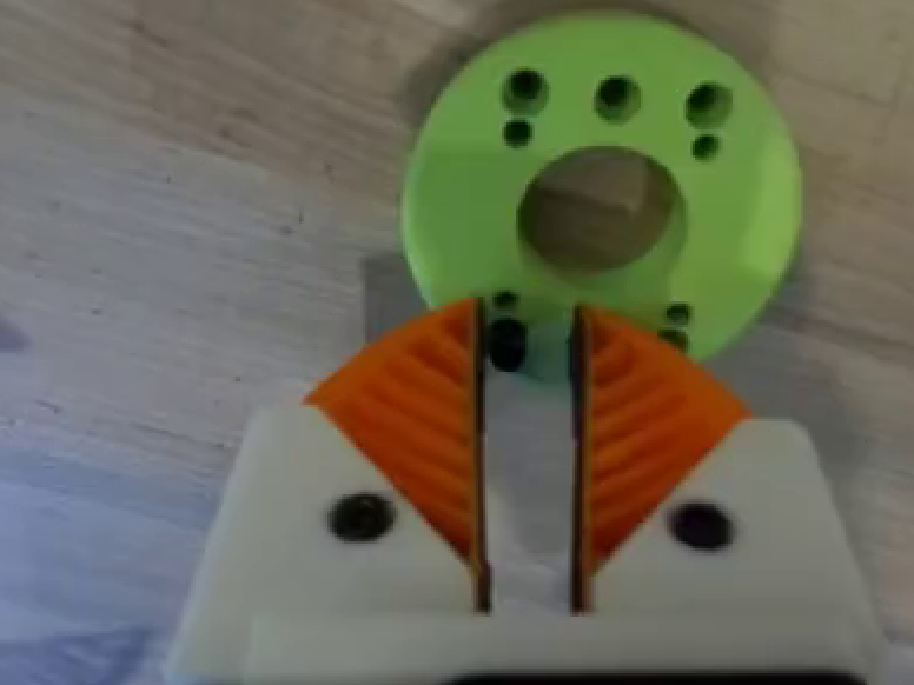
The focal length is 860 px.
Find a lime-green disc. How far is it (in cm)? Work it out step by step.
Location: (743, 189)
Edges: (402, 219), (796, 164)
Span in the image = sqrt((796 - 402)^2 + (219 - 164)^2) = 398 px
Actual span ≈ 8.6 cm
Distance = focal length * actual span / span in the image = 860 * 8.6 / 398 = 18.6 cm
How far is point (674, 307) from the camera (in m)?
0.207
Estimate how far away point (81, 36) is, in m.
0.192
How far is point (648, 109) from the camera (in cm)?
17.9
